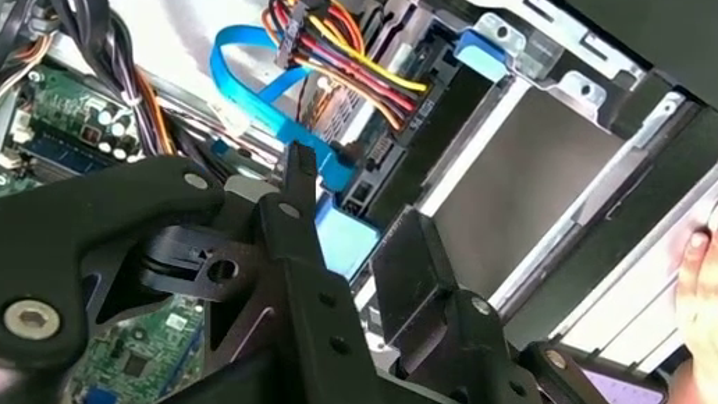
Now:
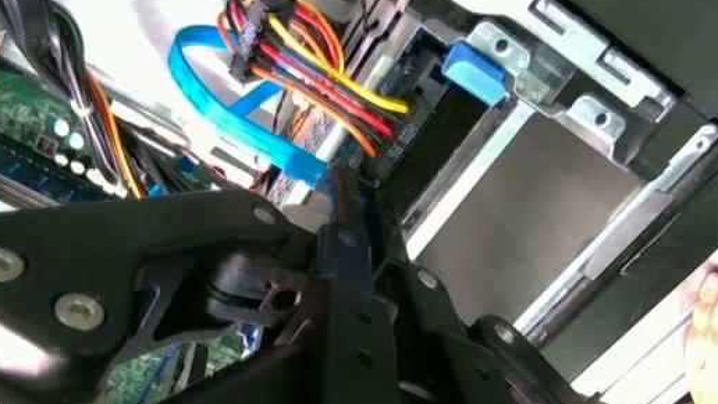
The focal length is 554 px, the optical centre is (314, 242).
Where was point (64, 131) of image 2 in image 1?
[107, 121]
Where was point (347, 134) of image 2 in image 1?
[374, 110]
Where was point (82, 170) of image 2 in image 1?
[124, 156]
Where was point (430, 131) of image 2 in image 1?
[445, 105]
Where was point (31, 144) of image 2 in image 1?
[76, 133]
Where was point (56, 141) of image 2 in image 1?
[99, 130]
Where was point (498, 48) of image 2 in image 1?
[500, 34]
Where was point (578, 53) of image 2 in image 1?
[565, 37]
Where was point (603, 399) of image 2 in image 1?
[602, 354]
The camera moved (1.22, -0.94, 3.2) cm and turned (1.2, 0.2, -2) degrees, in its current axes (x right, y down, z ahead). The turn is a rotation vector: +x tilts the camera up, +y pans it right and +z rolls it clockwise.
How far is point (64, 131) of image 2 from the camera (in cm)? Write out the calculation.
Match in image 1: (107, 121)
Lens distortion: small
Without the rotation = (107, 121) rotated by (-1.2, -0.2, 2) degrees = (110, 126)
Shift in x = 110 - 64 = 46 px
Pixels from centre = 110 - 314 = -204 px
Depth = (focal length * move right - pixels from centre * move ahead) / shift = (554 * 1.22 - (-204) * 3.2) / 46 = (675.88 - (-652.8)) / 46 = 1328.68 / 46 = 28.9 cm
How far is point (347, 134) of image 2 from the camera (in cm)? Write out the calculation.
Match in image 1: (374, 110)
Lens distortion: small
Without the rotation = (374, 110) rotated by (-1.2, -0.2, 2) degrees = (376, 124)
Shift in x = 376 - 347 = 29 px
Pixels from centre = 376 - 314 = 62 px
Depth = (focal length * move right - pixels from centre * move ahead) / shift = (554 * 1.22 - 62 * 3.2) / 29 = (675.88 - 198.4) / 29 = 477.48 / 29 = 16.5 cm
